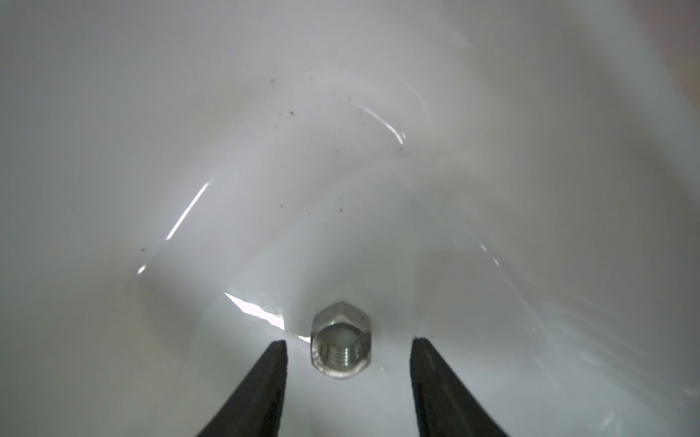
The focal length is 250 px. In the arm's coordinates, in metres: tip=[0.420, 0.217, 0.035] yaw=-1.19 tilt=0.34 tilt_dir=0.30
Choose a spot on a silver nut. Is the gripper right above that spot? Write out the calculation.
Silver nut: at (341, 334)
Spot straight below the gripper: (347, 348)
Offset right in the image ≈ -0.002 m
Offset up in the image ≈ 0.003 m
Image right, in the arm's axes = (cos(yaw), sin(yaw)) = (cos(-1.19), sin(-1.19)) = (0.372, -0.928)
Image up, in the arm's axes = (-sin(yaw), cos(yaw)) = (0.928, 0.372)
Move = offset right × image right + offset up × image up = -0.002 × (0.372, -0.928) + 0.003 × (0.928, 0.372) = (0.002, 0.003) m
Target = tip + move = (0.420, 0.217) + (0.002, 0.003) = (0.422, 0.220) m
Length of the move = √(0.002² + 0.003²) = 0.004 m
Lined up (within 0.02 m)? 0.004 < 0.02, so yes
